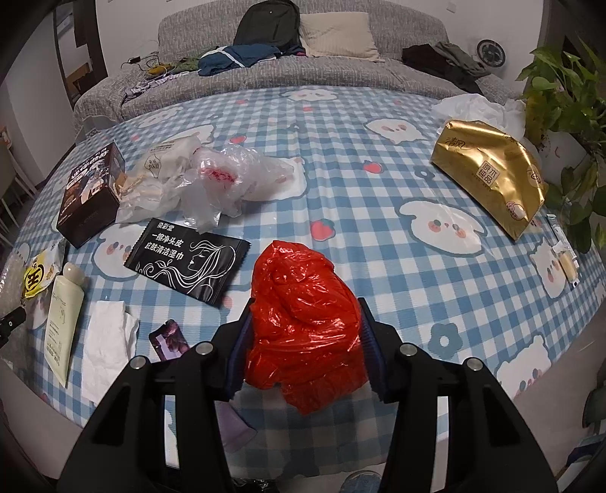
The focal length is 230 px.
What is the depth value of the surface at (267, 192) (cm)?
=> 22.6 cm
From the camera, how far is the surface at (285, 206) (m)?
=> 0.215 m
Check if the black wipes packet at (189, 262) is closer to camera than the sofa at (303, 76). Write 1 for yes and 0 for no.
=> 1
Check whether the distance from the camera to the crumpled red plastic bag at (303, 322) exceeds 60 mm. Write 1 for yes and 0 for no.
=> 1
